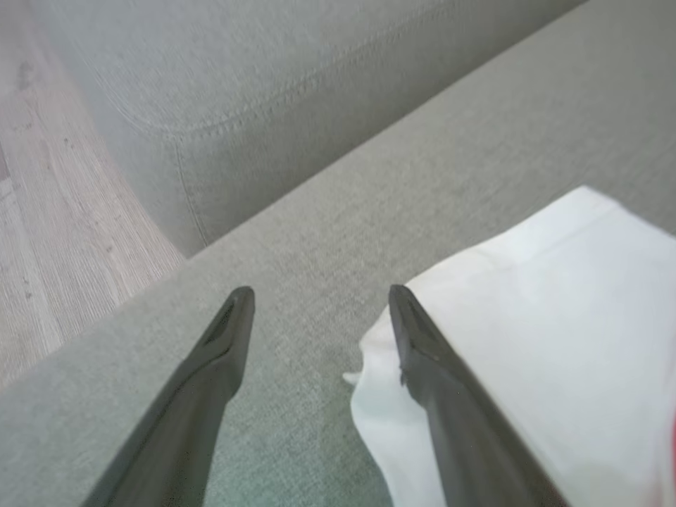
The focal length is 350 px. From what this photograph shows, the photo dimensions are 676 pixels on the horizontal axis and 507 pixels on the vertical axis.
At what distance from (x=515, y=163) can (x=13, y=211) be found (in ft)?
2.937

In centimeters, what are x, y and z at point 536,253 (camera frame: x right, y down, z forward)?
(7.8, 0.0, 13.8)

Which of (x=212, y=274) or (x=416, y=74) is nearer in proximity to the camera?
(x=212, y=274)

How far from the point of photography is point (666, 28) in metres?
0.215

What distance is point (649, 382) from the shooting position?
0.352ft

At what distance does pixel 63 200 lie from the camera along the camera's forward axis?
658mm

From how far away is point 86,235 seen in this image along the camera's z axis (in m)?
0.615

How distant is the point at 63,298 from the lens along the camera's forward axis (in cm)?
55.7

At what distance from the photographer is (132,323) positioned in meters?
0.157

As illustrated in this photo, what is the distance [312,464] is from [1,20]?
65.36 inches

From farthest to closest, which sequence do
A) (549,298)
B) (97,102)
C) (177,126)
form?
(97,102)
(177,126)
(549,298)

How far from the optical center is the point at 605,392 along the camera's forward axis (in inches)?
4.23

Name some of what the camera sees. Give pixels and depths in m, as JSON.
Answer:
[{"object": "white sleeve", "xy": [573, 317], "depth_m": 0.122}]

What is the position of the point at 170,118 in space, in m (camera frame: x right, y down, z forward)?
(-0.129, -0.104, 0.261)

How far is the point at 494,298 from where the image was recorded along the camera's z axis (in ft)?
0.427

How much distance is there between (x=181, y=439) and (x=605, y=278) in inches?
5.77

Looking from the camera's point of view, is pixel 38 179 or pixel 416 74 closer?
pixel 416 74

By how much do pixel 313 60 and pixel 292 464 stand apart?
0.276m
